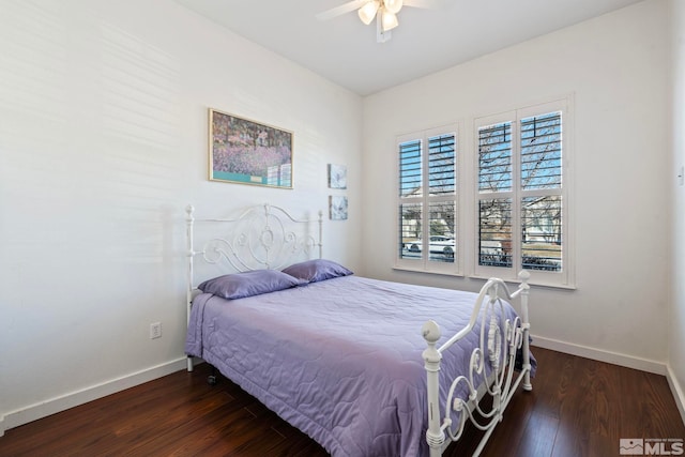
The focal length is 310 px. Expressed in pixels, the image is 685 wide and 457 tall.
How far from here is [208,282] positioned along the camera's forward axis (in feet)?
7.88

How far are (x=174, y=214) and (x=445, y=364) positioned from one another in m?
2.16

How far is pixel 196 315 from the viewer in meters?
2.26

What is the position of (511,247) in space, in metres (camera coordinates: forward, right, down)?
(2.95, 1.62, 0.18)

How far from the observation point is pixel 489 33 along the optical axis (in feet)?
9.00

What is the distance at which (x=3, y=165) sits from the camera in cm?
170

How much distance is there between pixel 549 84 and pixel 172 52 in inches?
126

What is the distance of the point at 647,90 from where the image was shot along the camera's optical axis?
235cm

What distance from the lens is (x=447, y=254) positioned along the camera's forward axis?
337cm

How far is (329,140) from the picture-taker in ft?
12.0

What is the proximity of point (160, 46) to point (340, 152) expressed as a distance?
206 centimetres

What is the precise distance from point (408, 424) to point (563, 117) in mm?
2847

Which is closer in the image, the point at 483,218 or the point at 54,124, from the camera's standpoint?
the point at 54,124

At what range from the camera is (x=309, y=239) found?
3.43 m

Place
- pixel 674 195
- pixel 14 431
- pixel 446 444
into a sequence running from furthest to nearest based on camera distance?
1. pixel 674 195
2. pixel 14 431
3. pixel 446 444

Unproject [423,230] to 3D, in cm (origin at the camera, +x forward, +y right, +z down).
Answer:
(355, 94, 2)

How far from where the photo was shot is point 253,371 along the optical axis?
1.74m

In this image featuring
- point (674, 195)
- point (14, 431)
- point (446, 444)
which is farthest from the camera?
point (674, 195)

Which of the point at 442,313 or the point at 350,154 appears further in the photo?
the point at 350,154

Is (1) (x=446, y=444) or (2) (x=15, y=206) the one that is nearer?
(1) (x=446, y=444)

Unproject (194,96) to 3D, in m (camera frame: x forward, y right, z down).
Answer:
(2.49, -1.20, -1.07)

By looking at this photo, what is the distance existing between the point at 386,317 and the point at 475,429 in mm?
747

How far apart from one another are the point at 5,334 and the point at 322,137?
117 inches
